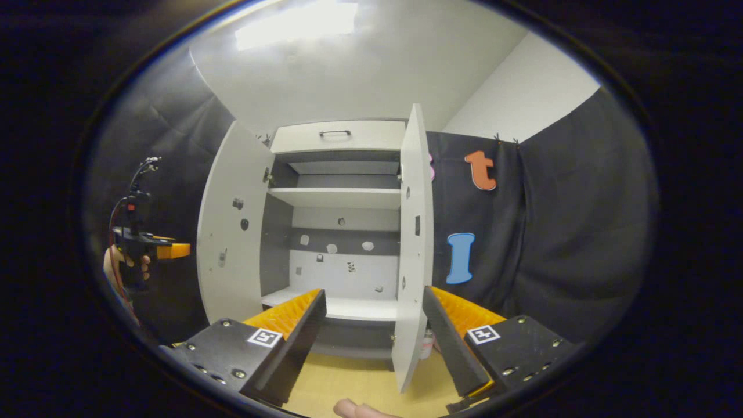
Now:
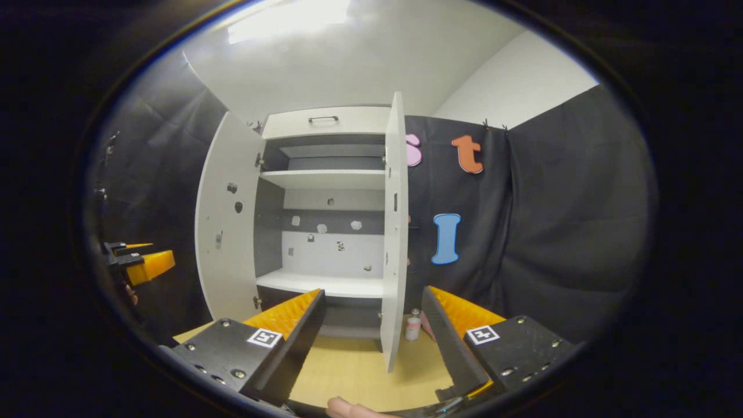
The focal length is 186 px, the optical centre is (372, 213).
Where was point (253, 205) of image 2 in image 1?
[260, 222]
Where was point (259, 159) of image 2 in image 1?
[268, 175]
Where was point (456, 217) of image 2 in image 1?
[470, 236]
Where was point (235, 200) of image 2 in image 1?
[241, 217]
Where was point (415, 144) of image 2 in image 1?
[429, 161]
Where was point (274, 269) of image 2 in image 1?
[281, 287]
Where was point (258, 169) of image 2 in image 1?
[266, 185]
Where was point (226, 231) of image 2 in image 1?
[231, 249]
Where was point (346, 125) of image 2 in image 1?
[359, 140]
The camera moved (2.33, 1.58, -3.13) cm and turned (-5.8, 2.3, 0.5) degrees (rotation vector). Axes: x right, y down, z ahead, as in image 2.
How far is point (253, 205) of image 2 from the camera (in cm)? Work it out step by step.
Same point in image 1: (260, 222)
Lens distortion: too large to triangulate
Depth ≈ 55.0 cm
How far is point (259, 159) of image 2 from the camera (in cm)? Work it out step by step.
Same point in image 1: (268, 175)
Lens distortion: too large to triangulate
Depth ≈ 56.0 cm
